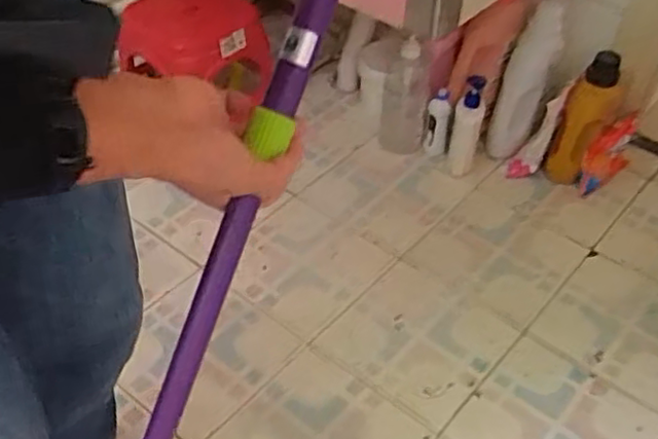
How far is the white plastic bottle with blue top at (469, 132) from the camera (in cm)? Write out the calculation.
Endpoints: (477, 76), (456, 177)
Physical size ≈ 19.5 cm
Apparent size = sqrt((477 - 456)^2 + (177 - 76)^2) = 103 px
Focal length ≈ 700 px
Depth = focal length * physical size / apparent size = 700 * 19.5 / 103 = 132.5 cm
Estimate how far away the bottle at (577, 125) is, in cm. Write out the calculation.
Endpoints: (611, 50), (562, 184)
Physical size ≈ 26.4 cm
Apparent size = sqrt((611 - 562)^2 + (184 - 50)^2) = 143 px
Depth = focal length * physical size / apparent size = 700 * 26.4 / 143 = 129.2 cm
